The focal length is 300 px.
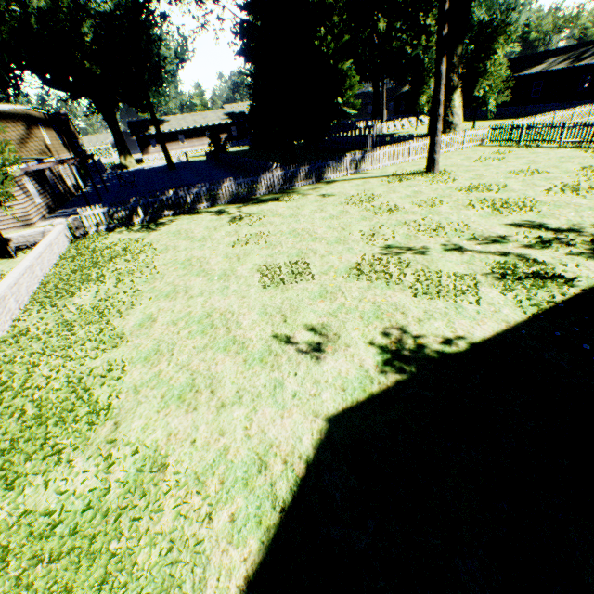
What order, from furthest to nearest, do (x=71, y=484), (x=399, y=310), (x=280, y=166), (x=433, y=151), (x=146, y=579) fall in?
(x=280, y=166) > (x=433, y=151) > (x=399, y=310) > (x=71, y=484) > (x=146, y=579)

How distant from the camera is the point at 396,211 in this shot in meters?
11.7

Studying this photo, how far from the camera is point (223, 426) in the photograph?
4398 millimetres

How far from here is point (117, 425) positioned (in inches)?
183

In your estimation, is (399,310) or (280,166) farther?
(280,166)

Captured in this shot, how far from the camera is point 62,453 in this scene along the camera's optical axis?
171 inches

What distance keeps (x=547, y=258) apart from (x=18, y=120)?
34535 millimetres

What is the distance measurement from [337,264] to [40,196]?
23212 mm

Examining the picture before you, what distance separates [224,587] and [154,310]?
611cm

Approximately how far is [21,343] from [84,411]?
362 centimetres

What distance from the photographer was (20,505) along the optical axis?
149 inches

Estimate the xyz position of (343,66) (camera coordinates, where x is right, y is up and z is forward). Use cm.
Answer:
(758, 3730, 4803)

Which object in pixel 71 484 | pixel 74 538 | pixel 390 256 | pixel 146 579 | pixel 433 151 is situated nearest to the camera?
pixel 146 579

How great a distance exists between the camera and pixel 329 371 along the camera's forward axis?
16.6 ft

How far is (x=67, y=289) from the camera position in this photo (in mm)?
9367

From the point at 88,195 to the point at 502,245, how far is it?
32.4 metres

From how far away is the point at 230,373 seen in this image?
5.32 meters

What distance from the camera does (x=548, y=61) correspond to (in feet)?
118

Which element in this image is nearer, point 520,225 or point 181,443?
point 181,443

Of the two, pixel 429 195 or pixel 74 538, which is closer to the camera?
pixel 74 538

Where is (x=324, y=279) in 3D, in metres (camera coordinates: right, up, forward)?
(0.72, 0.45, 7.83)

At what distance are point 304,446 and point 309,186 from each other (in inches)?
661

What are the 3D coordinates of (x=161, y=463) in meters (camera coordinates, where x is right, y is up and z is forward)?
(-1.84, -2.26, 4.02)
